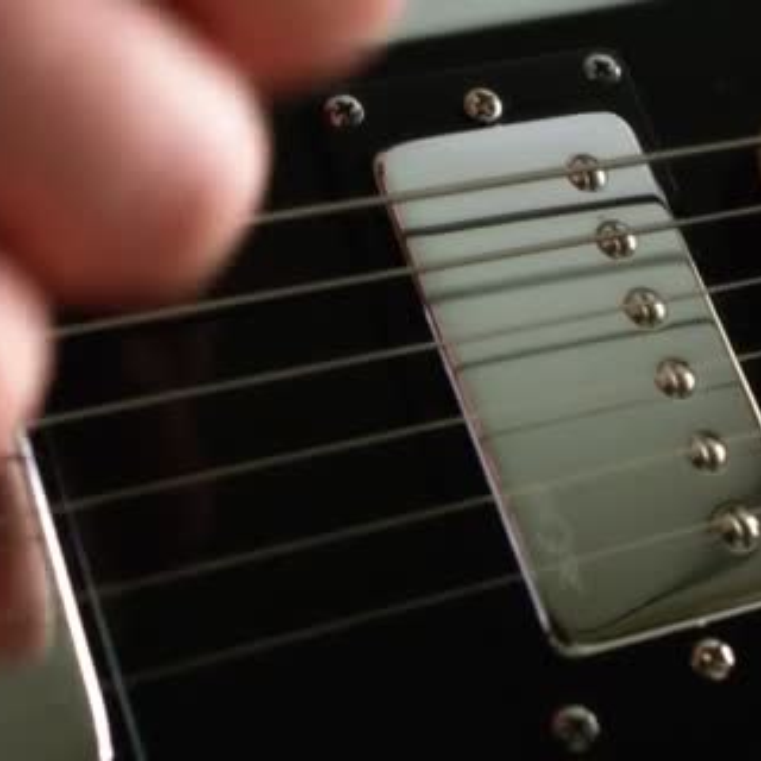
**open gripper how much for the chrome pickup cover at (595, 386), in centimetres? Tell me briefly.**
The breadth of the chrome pickup cover at (595, 386) is about 3.3 cm.

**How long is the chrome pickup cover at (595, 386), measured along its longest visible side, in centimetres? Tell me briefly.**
Taking its longest dimension, the chrome pickup cover at (595, 386) measures about 6.8 cm.

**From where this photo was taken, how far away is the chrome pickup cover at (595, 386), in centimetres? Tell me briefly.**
The chrome pickup cover at (595, 386) is at a depth of 30.6 cm.

